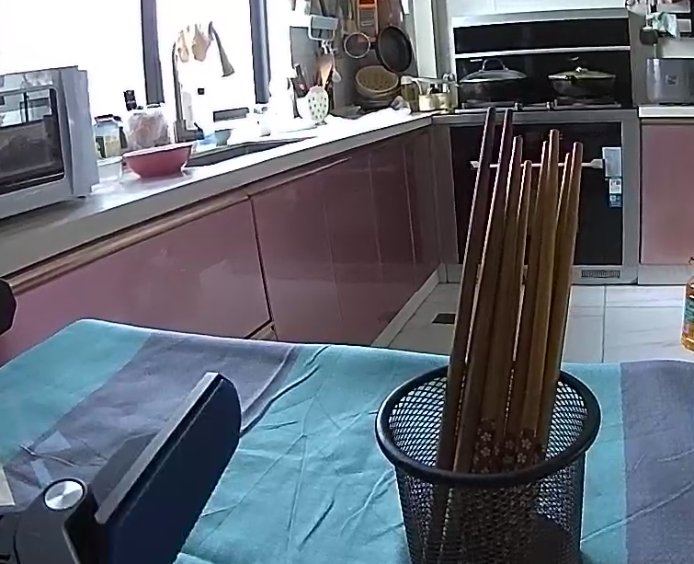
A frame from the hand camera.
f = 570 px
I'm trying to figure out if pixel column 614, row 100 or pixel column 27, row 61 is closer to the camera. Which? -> From the camera's viewpoint, the closer of pixel column 614, row 100 and pixel column 27, row 61 is pixel column 27, row 61.
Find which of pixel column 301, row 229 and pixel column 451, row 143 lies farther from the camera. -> Between pixel column 301, row 229 and pixel column 451, row 143, the more distant from the lens is pixel column 451, row 143.
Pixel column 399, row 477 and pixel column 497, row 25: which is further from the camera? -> Of pixel column 399, row 477 and pixel column 497, row 25, the more distant from the viewpoint is pixel column 497, row 25.
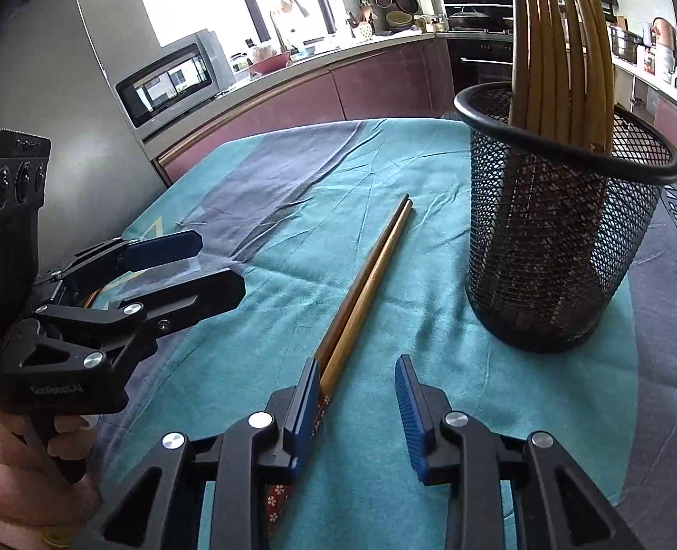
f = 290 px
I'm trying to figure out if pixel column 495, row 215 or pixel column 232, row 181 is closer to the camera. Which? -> From the camera's viewpoint, the closer of pixel column 495, row 215 and pixel column 232, row 181 is pixel column 495, row 215.
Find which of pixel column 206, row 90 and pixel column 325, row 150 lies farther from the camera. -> Between pixel column 206, row 90 and pixel column 325, row 150, the more distant from the lens is pixel column 206, row 90.
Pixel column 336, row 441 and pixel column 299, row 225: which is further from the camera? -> Of pixel column 336, row 441 and pixel column 299, row 225, the more distant from the viewpoint is pixel column 299, row 225.
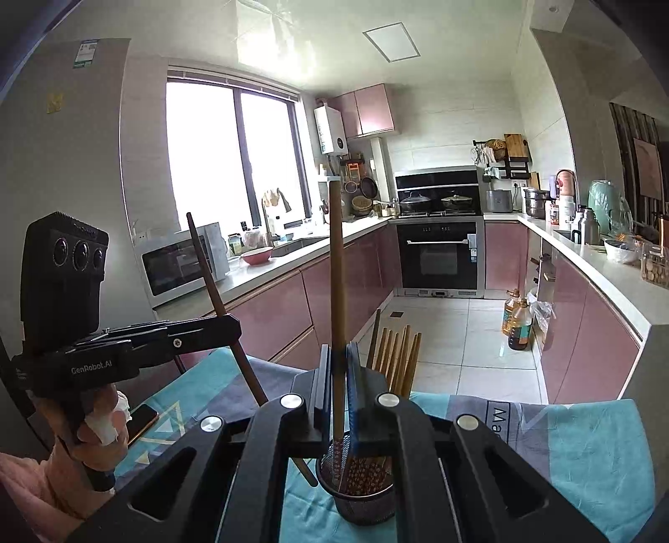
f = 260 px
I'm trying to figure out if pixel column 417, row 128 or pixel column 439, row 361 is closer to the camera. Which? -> From the camera's viewpoint, the closer of pixel column 417, row 128 and pixel column 439, row 361 is pixel column 439, row 361.
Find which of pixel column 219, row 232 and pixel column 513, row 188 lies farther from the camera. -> Between pixel column 219, row 232 and pixel column 513, row 188, the more distant from the lens is pixel column 513, row 188.
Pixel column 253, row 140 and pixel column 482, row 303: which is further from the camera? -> Of pixel column 253, row 140 and pixel column 482, row 303, the more distant from the viewpoint is pixel column 482, row 303.
